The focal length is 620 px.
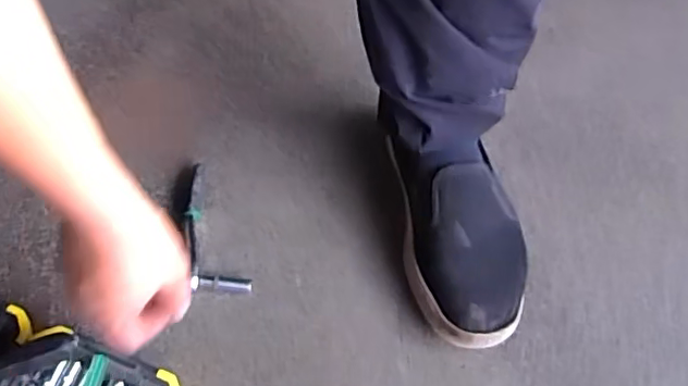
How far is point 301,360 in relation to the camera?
0.582 meters

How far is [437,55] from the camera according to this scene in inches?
20.28

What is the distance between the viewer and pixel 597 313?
64.4 cm

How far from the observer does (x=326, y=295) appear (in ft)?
2.028

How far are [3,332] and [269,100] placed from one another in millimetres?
396

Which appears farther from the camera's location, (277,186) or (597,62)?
(597,62)

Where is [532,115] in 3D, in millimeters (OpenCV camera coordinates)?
(217, -89, 784)

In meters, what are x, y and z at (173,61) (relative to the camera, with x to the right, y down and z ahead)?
(-0.217, -0.167, 0.773)

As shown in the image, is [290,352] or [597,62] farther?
[597,62]

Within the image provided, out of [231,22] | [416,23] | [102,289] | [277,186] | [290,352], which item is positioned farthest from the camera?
[231,22]

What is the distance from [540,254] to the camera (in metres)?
0.678

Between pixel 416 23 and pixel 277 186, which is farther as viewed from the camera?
pixel 277 186

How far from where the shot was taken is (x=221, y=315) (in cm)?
59.6

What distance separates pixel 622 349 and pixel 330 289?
0.279 metres

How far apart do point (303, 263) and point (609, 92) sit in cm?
45.1

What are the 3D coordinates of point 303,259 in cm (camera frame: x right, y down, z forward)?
(-4.4, 6.9, 63.7)

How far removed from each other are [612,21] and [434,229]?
1.539 feet

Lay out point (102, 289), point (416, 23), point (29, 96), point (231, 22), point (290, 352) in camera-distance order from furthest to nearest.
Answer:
point (231, 22) > point (290, 352) > point (416, 23) > point (102, 289) > point (29, 96)

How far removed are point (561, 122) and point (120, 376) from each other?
0.573m

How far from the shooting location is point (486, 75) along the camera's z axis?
0.540 meters

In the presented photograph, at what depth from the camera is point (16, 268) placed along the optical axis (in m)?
0.590

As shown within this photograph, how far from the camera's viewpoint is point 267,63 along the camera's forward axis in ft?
2.557

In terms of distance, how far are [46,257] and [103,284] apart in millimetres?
243
